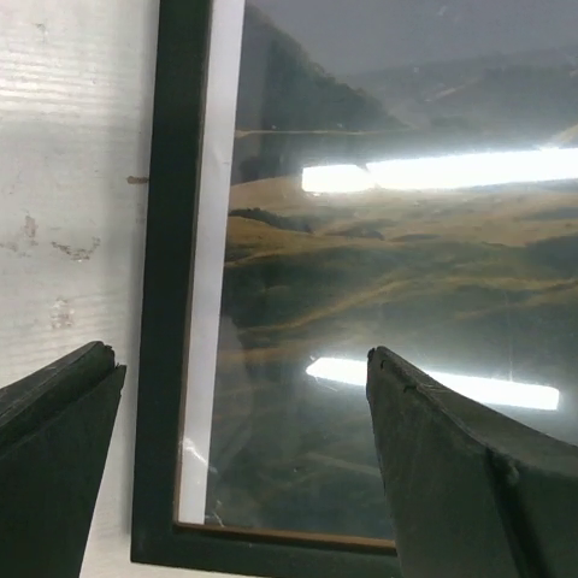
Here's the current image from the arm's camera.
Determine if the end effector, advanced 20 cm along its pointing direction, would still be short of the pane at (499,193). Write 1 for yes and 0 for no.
0
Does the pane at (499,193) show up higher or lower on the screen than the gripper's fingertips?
higher
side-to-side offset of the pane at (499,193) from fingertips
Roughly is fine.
right by 11 cm
